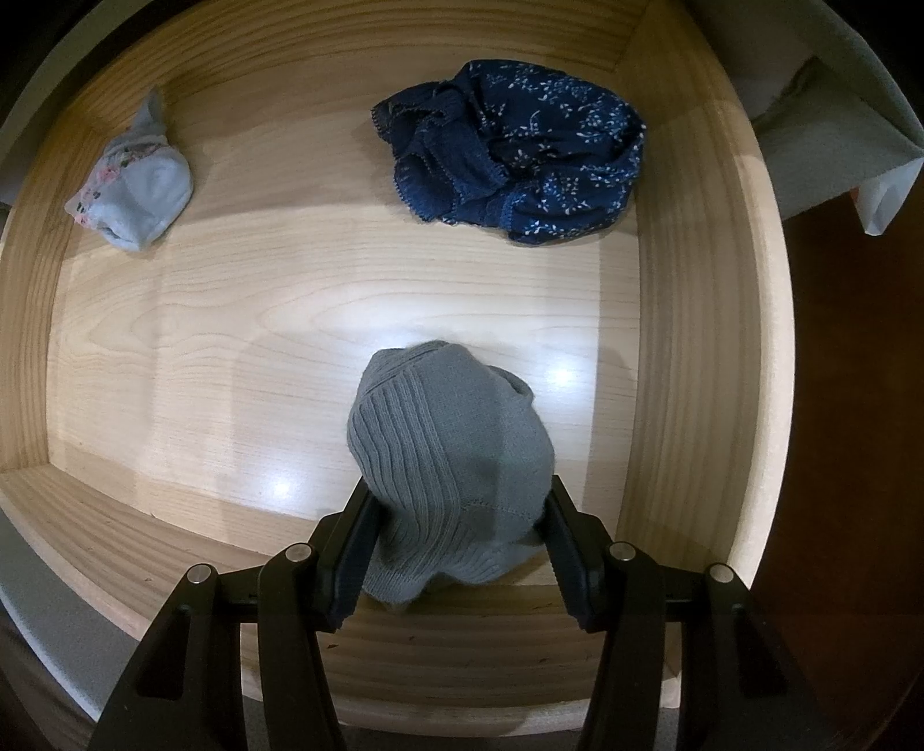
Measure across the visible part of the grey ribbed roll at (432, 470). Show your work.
Real span ≈ 5.0 cm
Edge pixels: (364, 478), (553, 457)
Span in the image = √((553 − 364)² + (478 − 457)²) = 190 px
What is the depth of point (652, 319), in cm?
11.8
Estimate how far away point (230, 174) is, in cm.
11.8
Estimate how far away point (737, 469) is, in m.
0.071
